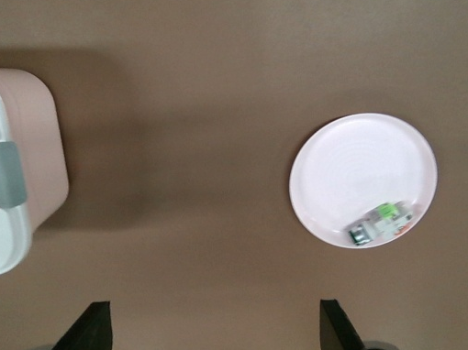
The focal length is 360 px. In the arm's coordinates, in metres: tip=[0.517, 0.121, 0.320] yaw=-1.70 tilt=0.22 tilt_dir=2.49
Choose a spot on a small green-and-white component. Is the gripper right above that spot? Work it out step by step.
Small green-and-white component: at (381, 223)
Going straight down, the gripper lands at: (254, 149)
Error right in the image ~ 0.164 m
Error up in the image ~ -0.088 m
Image right, in the arm's axes = (cos(yaw), sin(yaw)) = (cos(-1.70), sin(-1.70)) = (-0.129, -0.992)
Image up, in the arm's axes = (-sin(yaw), cos(yaw)) = (0.992, -0.129)
Move = error right * image right + error up * image up = 0.164 * (-0.129, -0.992) + (-0.088) * (0.992, -0.129) = (-0.108, -0.151) m
Target = tip + move = (0.517, 0.121) + (-0.108, -0.151) = (0.409, -0.030) m
Distance to move = sqrt((-0.108)**2 + (-0.151)**2) = 0.186 m
Lined up (within 0.02 m)? 0.186 >= 0.02, so no
